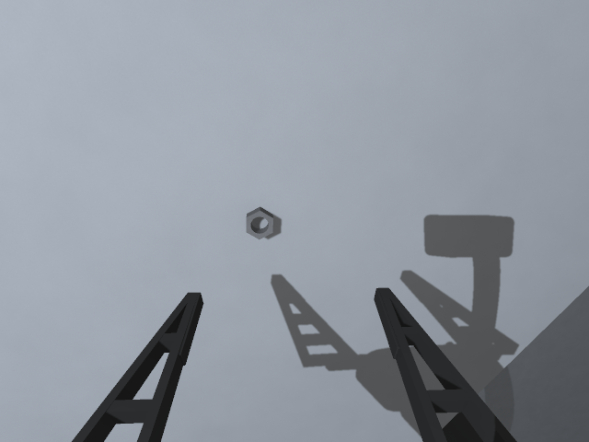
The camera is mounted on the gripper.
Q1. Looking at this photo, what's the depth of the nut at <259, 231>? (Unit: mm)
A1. 176mm

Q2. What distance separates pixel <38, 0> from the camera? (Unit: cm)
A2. 13.3cm

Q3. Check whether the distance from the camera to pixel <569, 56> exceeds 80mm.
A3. Yep

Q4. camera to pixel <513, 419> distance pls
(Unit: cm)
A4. 162.8cm

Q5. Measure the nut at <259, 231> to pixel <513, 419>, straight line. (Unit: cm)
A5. 223.1cm

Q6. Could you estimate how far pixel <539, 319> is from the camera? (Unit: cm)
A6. 23.0cm

